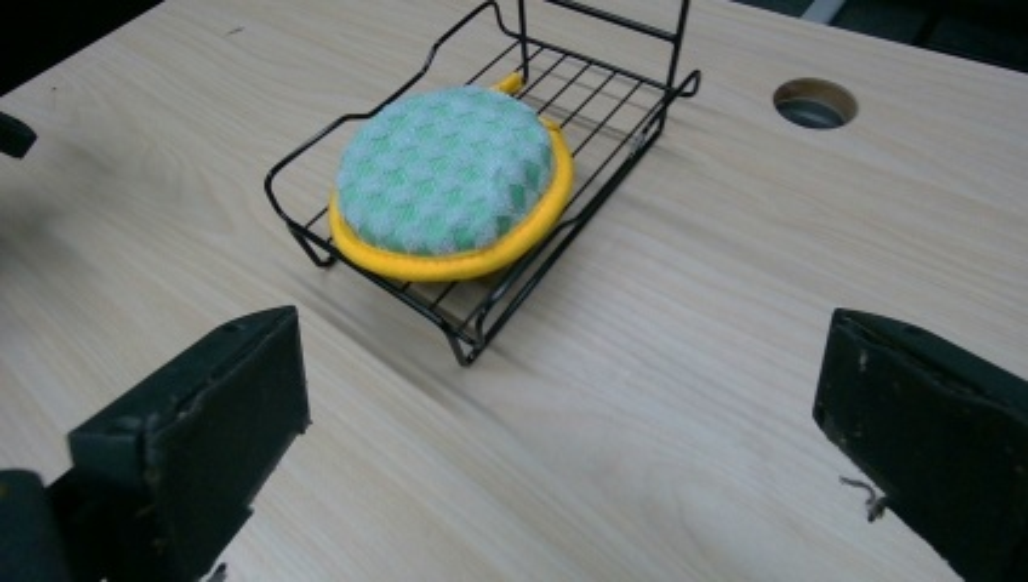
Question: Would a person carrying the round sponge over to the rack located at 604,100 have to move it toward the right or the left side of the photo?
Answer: right

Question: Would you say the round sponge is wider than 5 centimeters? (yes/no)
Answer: yes

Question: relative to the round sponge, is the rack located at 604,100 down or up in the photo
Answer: up

